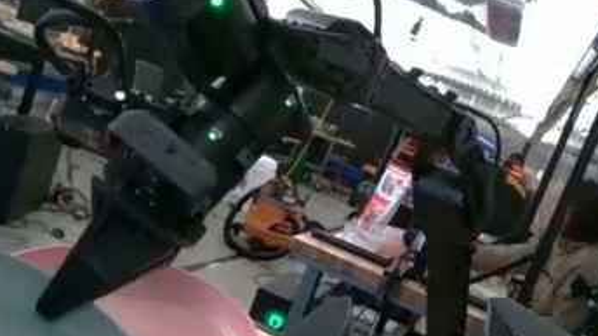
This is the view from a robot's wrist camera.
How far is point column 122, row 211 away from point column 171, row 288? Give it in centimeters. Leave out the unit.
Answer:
21.2
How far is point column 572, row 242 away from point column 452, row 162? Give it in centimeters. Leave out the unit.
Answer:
159.2
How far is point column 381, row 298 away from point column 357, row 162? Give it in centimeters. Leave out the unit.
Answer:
359.6
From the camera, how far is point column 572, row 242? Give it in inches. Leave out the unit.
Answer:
74.0
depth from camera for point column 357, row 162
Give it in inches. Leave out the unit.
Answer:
209.8
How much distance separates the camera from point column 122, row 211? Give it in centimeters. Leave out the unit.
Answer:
33.5
